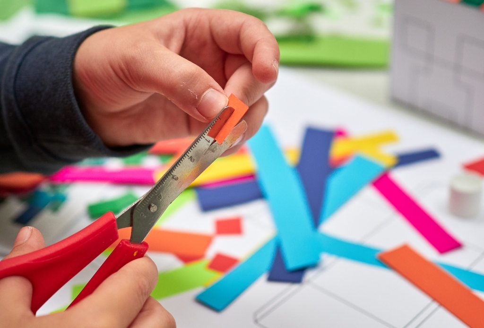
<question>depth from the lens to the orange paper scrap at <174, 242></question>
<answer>Approximately 403 mm.</answer>
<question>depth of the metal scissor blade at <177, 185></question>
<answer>Approximately 326 mm.</answer>
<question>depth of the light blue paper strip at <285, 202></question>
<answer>Approximately 422 mm.</answer>
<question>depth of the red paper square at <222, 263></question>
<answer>Approximately 389 mm.</answer>
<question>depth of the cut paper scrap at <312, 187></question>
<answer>Approximately 437 mm.</answer>
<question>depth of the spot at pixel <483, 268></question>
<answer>Approximately 375 mm.</answer>
